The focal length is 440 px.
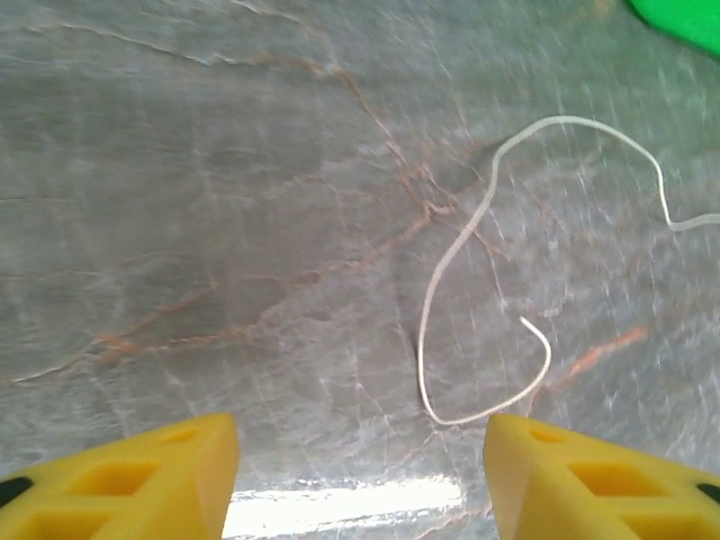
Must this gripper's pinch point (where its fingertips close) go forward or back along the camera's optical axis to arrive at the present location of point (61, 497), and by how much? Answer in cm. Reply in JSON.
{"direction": "back", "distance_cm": 3.2}

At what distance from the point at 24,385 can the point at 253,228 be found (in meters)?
0.08

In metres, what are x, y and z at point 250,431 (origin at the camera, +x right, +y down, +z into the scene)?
(-0.035, 0.055, 0.150)

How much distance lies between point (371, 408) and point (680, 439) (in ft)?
0.58

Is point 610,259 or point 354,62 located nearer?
point 354,62

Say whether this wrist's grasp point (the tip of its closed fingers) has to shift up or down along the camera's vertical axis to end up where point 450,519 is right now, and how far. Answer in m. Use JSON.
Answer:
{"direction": "down", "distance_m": 0.065}

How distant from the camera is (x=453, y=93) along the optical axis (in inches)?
7.35

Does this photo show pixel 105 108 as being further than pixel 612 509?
Yes

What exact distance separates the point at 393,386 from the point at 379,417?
1.3 cm

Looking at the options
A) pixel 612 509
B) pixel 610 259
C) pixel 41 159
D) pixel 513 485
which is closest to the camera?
pixel 612 509

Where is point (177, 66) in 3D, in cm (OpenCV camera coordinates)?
(-6.0, -6.9, 14.7)

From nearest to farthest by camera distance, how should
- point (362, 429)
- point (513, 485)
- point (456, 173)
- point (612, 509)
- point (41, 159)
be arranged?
point (612, 509) < point (513, 485) < point (41, 159) < point (362, 429) < point (456, 173)

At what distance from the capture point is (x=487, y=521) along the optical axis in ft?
0.59

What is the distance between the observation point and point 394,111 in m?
0.18

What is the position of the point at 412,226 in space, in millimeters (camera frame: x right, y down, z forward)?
(23, -18, 176)

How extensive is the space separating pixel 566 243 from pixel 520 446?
154 millimetres

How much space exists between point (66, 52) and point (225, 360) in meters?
0.11

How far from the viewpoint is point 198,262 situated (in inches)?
5.79

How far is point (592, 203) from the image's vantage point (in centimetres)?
21.3

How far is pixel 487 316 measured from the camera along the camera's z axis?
0.19m

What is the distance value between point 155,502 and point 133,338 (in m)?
0.09

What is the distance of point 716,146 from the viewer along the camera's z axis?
250mm

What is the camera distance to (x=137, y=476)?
7.3cm

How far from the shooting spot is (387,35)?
177mm

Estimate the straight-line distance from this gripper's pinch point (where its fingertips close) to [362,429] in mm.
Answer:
75

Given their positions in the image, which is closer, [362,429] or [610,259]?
[362,429]

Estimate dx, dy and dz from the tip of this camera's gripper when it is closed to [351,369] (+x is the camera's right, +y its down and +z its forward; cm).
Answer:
(-0.2, 0.2, 7.1)
